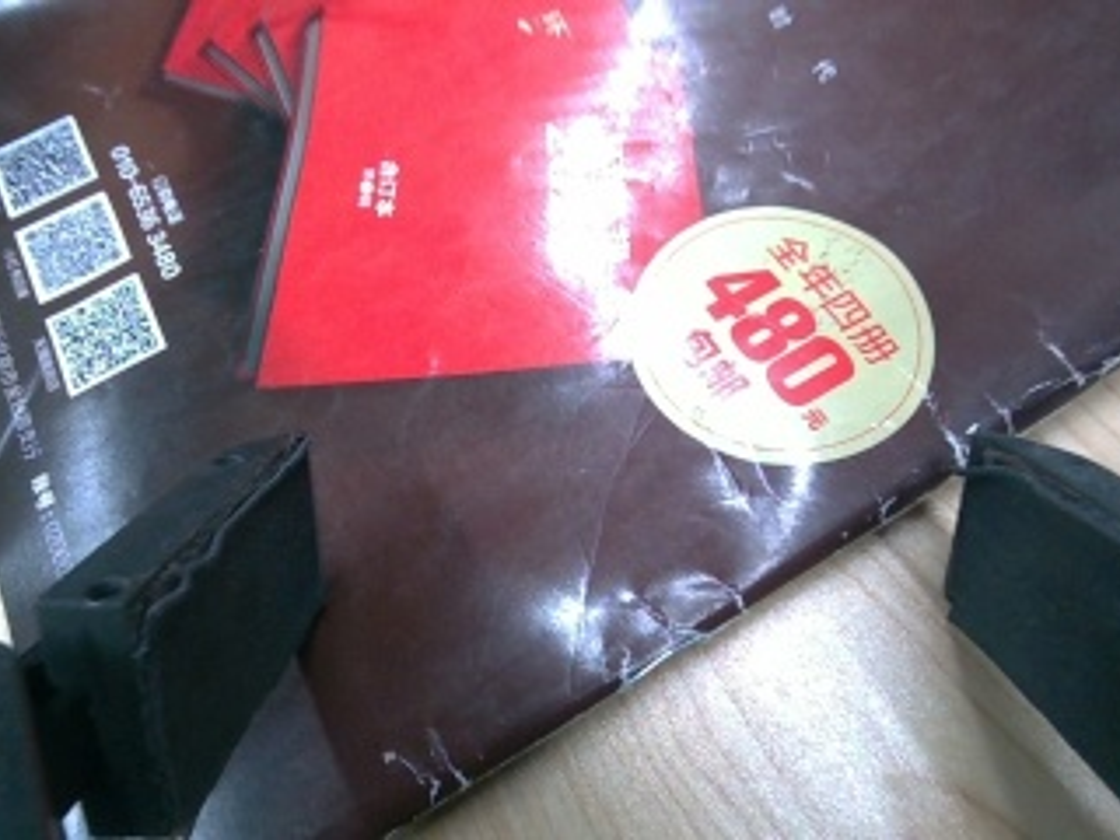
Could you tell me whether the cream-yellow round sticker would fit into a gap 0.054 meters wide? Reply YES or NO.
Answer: YES
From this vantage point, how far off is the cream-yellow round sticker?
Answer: ~0.096 meters
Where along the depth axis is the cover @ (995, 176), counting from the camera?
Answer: ~0.105 meters
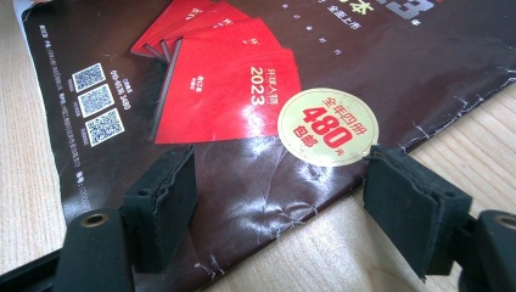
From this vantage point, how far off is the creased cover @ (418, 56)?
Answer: ~0.134 meters
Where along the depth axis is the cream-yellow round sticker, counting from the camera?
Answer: ~0.116 meters
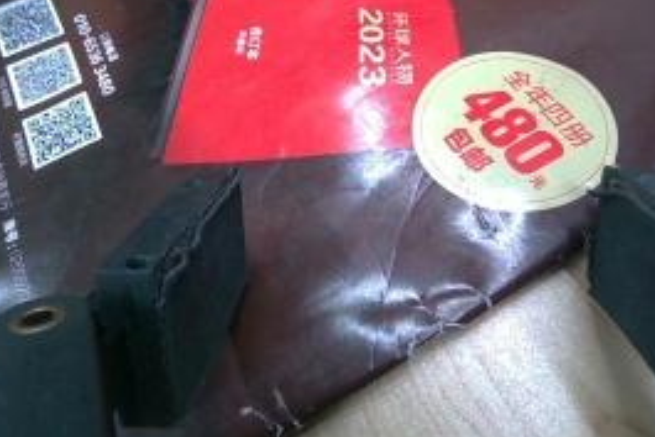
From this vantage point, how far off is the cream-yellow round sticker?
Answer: ~0.117 meters
